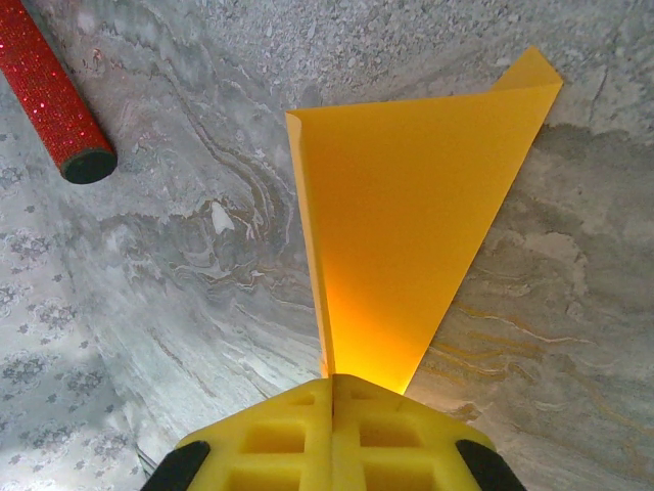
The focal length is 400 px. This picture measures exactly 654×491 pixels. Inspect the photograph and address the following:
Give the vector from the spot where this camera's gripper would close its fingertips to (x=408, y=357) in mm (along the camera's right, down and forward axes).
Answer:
(27, 4, 48)

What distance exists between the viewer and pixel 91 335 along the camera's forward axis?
63.4cm

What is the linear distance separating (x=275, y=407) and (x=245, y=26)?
0.14 meters

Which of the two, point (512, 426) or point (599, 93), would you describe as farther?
point (512, 426)

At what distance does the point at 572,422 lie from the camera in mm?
111

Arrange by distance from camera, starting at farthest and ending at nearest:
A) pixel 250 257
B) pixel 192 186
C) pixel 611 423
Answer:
pixel 192 186 → pixel 250 257 → pixel 611 423

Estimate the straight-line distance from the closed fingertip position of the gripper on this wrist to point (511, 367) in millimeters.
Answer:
60

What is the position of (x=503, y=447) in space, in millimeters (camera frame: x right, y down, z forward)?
(58, 67, 131)

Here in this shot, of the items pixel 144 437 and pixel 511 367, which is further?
pixel 144 437

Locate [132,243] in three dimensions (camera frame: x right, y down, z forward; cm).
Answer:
(-16.9, -0.2, 34.3)

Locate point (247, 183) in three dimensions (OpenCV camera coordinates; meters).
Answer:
(-0.038, -0.030, 0.190)

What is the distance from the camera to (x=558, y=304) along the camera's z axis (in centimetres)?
10.4

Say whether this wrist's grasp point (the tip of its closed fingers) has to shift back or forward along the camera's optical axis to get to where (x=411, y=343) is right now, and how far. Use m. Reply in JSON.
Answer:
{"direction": "forward", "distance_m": 0.043}

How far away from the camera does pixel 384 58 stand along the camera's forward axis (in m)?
0.12

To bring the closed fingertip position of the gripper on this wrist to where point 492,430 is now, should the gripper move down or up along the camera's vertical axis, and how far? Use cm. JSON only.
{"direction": "down", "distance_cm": 2.6}

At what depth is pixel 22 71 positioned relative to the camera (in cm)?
29.2

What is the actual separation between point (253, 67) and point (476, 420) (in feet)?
0.52

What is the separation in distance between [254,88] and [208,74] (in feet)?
0.12

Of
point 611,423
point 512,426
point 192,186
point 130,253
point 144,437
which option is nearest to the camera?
point 611,423

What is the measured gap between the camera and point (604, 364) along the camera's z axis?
10.1 cm

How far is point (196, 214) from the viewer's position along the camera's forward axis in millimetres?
237

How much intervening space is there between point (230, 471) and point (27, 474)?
73.8 centimetres

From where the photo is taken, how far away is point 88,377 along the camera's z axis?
2.122 ft

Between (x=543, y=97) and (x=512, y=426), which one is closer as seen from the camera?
(x=543, y=97)

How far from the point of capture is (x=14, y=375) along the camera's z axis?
586 mm

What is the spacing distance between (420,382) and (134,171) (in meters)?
0.25
